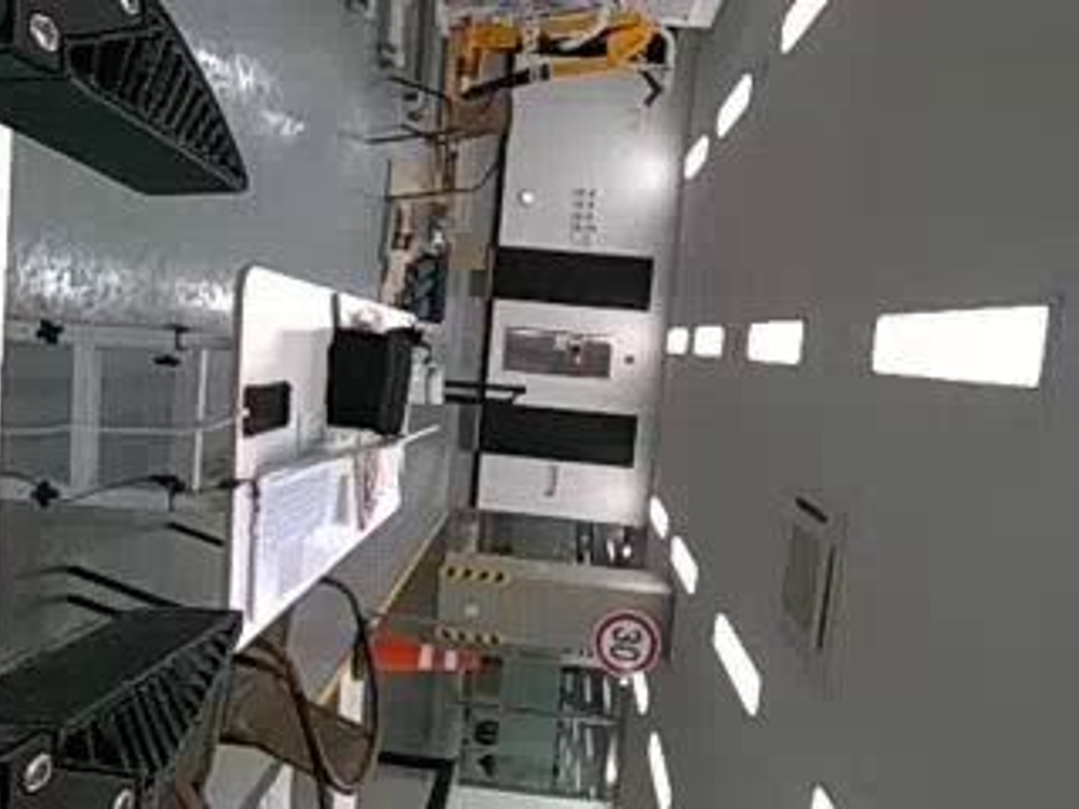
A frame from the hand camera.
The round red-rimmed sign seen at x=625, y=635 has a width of 0.47 m.
